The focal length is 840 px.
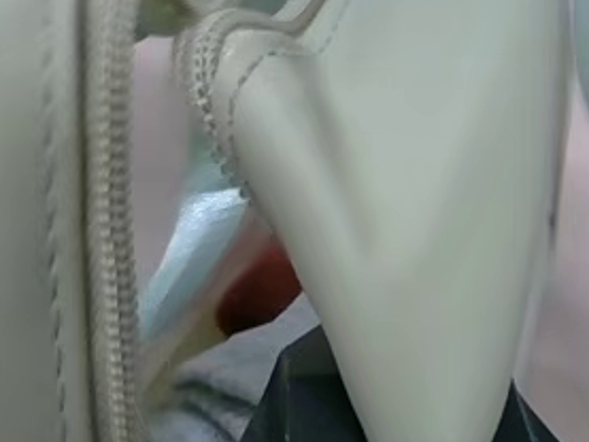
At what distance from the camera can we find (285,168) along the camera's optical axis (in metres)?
0.073

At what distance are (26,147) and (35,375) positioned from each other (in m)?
0.021

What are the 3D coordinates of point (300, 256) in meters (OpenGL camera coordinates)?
(0.001, -0.003, -0.071)

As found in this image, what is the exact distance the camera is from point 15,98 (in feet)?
0.244

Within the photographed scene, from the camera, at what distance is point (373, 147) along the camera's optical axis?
0.080 meters

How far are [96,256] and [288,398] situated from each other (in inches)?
0.83

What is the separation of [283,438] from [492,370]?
1.9 cm

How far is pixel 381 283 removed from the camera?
70 mm

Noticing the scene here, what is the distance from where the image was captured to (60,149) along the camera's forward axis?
2.91 inches

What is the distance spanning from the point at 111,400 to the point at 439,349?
0.096 ft

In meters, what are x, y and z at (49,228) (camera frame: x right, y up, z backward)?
(-0.022, -0.001, -0.074)

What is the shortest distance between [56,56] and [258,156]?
2.0cm

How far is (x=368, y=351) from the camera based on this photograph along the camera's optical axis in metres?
0.068

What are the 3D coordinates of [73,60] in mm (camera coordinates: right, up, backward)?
(-19, 14, -75)

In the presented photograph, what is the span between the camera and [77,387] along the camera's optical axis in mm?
75

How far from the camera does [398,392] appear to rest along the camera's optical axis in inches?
2.62

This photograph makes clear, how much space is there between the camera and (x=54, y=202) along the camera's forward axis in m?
0.074
